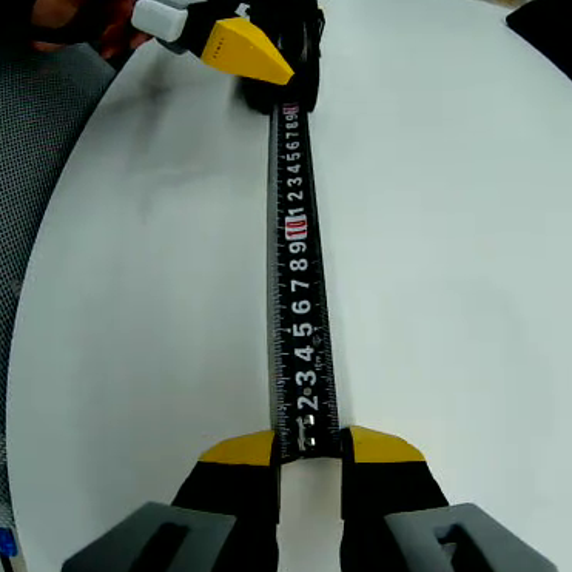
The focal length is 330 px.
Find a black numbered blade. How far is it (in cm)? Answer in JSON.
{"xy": [306, 412], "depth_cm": 10.7}
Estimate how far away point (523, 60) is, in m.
0.24
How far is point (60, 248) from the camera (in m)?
0.17
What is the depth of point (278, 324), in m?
0.12
